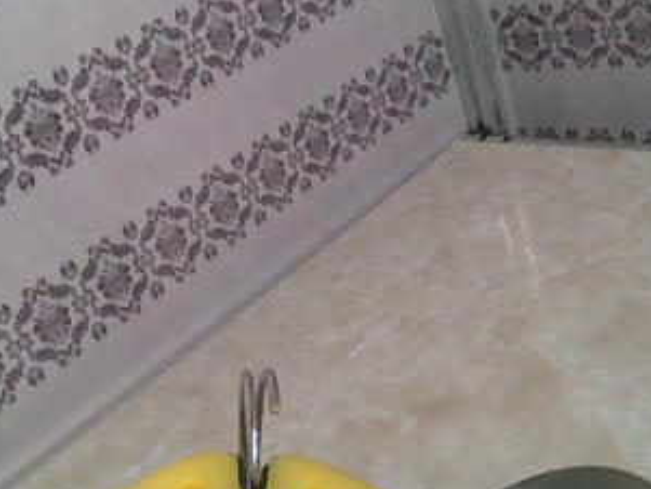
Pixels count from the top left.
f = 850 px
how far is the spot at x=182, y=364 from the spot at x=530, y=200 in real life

31.5 cm

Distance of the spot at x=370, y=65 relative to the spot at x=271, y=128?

13.8 cm

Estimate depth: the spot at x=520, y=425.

49.7 cm

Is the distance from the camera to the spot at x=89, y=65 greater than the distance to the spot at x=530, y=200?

no

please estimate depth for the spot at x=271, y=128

75.2 cm

